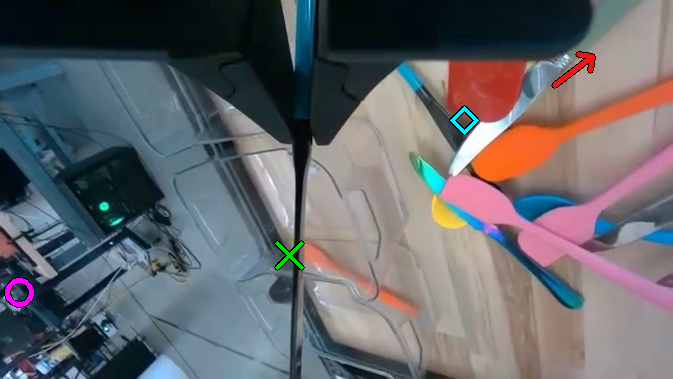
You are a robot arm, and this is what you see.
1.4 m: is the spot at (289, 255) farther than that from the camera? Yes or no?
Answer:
No
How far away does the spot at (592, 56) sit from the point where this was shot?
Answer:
It's about 0.23 m away.
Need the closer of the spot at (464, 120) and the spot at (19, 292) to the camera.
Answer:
The spot at (464, 120) is closer to the camera.
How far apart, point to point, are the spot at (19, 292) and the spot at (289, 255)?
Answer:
roughly 3.26 m
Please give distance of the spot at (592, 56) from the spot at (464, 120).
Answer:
That's roughly 0.10 m.
